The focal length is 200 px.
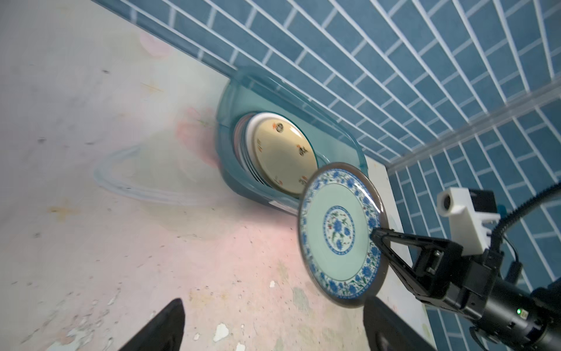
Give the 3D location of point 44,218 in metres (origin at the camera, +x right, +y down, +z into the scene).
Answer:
(-0.244, 0.029, 0.208)

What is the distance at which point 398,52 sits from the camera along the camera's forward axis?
43.8 centimetres

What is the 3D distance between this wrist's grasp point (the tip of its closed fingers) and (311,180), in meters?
0.163

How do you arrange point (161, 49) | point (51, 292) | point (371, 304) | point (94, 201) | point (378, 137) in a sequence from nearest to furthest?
point (371, 304), point (51, 292), point (94, 201), point (161, 49), point (378, 137)

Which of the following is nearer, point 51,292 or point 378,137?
point 51,292

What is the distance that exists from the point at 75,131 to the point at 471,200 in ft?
1.600

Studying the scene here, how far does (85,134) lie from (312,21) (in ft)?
1.372

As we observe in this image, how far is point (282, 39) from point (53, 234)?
465 mm

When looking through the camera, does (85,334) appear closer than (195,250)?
Yes

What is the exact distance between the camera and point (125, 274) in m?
0.229

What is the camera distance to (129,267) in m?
0.233

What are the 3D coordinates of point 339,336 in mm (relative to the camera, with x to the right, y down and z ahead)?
(123, 262, 370)

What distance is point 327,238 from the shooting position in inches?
9.09

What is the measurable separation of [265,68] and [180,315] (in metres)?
0.494

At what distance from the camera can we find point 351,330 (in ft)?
1.286

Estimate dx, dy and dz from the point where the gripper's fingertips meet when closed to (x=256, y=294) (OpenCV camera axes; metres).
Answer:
(-0.028, 0.106, 0.214)

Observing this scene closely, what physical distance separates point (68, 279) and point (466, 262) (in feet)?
1.326

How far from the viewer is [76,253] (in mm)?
213

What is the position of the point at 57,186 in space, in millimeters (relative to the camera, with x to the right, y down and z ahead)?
(-246, -2, 222)

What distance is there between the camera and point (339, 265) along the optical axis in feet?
0.742

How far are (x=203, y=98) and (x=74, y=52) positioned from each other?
18.0 centimetres

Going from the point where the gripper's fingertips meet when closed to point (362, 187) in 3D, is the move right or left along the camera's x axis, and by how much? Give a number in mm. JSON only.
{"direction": "right", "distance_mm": 117}

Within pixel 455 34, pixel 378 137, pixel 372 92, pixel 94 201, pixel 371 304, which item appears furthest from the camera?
pixel 378 137

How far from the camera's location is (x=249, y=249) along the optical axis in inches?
12.93

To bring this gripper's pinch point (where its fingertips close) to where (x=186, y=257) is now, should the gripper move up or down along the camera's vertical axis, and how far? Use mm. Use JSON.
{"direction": "down", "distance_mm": 38}

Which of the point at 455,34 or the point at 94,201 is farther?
the point at 455,34

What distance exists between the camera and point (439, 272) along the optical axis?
0.665ft
